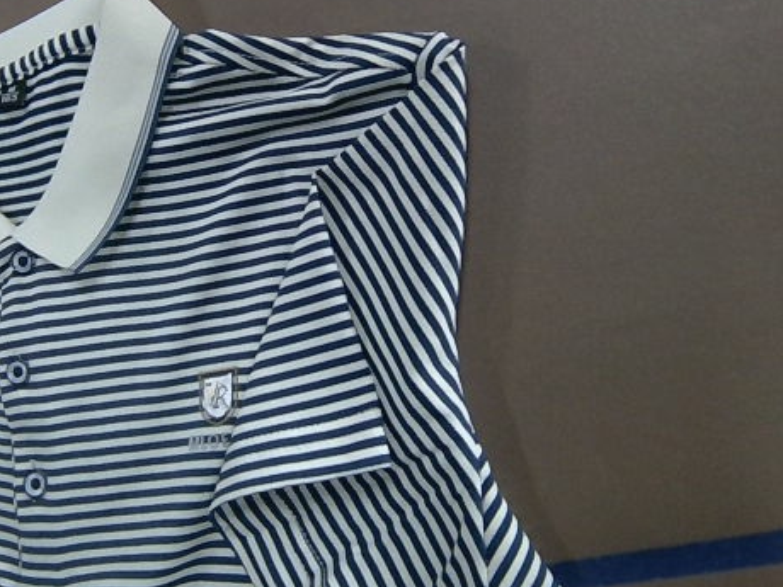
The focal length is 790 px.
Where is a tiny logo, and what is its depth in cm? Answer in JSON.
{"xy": [215, 385], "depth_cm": 31.7}
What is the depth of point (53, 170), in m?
0.360
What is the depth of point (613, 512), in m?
0.261
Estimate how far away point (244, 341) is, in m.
0.315
